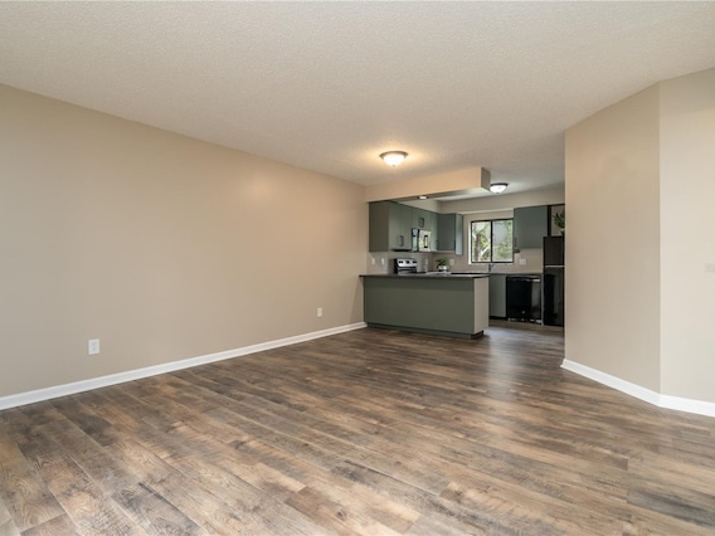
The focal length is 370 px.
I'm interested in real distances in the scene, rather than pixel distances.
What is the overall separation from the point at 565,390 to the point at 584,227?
60.7 inches

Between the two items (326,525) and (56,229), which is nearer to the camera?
(326,525)

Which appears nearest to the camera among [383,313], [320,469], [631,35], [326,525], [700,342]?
[326,525]

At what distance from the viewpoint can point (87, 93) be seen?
2815 mm

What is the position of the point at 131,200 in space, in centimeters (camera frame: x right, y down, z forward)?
(-210, -62, 336)

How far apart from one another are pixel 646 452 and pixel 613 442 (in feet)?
0.50

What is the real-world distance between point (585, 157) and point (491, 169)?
5.84ft

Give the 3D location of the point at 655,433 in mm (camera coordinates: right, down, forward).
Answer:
(1834, 1022, 2324)

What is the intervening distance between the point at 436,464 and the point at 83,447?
2010 mm

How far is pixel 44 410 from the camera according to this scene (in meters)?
2.62

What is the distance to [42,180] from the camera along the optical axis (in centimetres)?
284

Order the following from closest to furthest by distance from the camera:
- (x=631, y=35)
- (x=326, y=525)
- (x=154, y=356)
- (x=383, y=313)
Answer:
(x=326, y=525), (x=631, y=35), (x=154, y=356), (x=383, y=313)

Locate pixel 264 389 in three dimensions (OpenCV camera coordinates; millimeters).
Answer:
(-791, 1036, 3113)

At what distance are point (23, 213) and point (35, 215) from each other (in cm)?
8

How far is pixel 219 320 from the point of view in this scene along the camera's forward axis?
162 inches

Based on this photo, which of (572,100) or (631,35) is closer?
(631,35)

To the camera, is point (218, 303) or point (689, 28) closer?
point (689, 28)

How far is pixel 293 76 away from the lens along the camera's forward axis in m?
2.61

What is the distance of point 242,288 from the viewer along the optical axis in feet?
14.2

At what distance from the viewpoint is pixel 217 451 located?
2066 millimetres

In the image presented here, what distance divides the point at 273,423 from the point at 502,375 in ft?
7.30

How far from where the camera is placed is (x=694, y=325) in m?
2.69

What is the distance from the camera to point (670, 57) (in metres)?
2.46
